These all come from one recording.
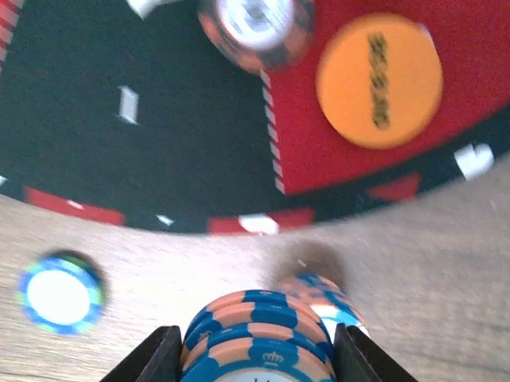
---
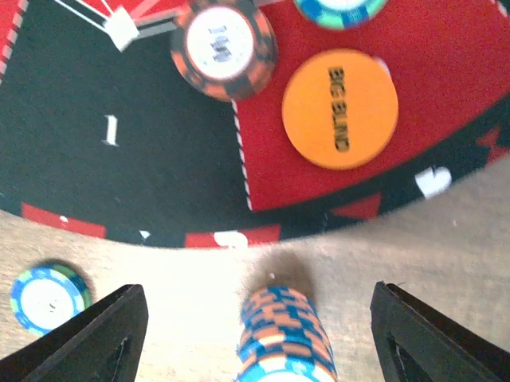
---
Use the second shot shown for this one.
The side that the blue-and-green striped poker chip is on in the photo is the right.
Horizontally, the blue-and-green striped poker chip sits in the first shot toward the left.
